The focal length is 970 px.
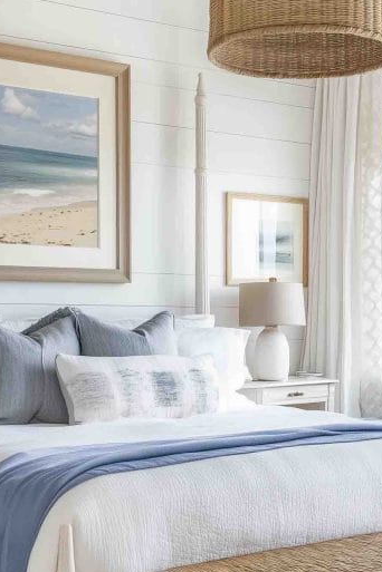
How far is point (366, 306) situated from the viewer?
5.38m

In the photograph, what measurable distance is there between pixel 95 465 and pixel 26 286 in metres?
2.31

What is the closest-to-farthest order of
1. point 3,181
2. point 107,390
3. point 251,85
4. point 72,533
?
point 72,533
point 107,390
point 3,181
point 251,85

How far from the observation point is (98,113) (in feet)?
16.0

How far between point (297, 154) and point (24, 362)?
258 cm

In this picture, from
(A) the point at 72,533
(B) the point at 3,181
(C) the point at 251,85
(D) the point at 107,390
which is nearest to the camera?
(A) the point at 72,533

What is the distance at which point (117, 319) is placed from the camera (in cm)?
489

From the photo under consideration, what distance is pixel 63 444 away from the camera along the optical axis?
115 inches

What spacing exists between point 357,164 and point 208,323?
56.2 inches

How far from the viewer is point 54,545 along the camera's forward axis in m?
2.24

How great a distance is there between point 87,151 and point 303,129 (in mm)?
1478

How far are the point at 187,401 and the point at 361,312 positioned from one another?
195 centimetres

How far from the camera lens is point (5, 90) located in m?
4.60

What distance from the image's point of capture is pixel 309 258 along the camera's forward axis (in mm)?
5669

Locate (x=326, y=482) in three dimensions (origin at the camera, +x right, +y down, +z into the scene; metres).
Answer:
(0.38, 0.55, 2.69)

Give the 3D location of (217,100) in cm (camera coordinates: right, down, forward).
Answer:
(14, -101, 535)

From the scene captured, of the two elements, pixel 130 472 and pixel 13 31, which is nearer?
pixel 130 472

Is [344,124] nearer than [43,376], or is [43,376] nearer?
[43,376]

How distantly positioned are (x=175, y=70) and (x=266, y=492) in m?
3.14

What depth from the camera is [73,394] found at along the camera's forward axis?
3.58 m

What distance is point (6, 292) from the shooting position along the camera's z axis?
15.0 feet

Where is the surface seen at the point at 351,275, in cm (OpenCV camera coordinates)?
(90, -6, 542)

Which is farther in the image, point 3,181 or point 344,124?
point 344,124
